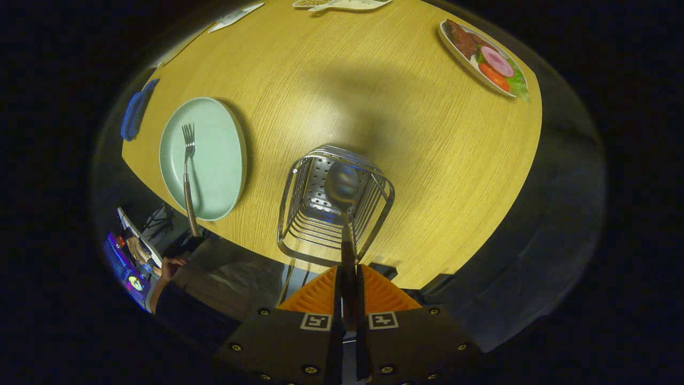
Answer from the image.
Input: What's the depth of the green plate @ (x=219, y=160) in this frame, in m? Number only.
Output: 0.195
Input: Determine whether point (x=268, y=283) is positioned farther from the camera than point (x=231, y=158). (yes/no)
Output: Yes.
Input: Camera-to-point (x=337, y=71) range, in m? Number only.
Output: 0.154
Input: How far is the green plate @ (x=219, y=160) to point (x=373, y=113), in m? Number only.
Output: 0.219
Input: Depth of point (x=373, y=107) from the viewer, in m? Number only.
Output: 0.177
Input: i need the depth for point (x=440, y=243)
(in m) Number only.
Output: 0.269
Input: dist point (x=373, y=107) to point (x=337, y=71), in m? Number only.
Output: 0.070
Input: From this vantage point, how far off is point (x=373, y=113), in m? Number only.
Output: 0.180
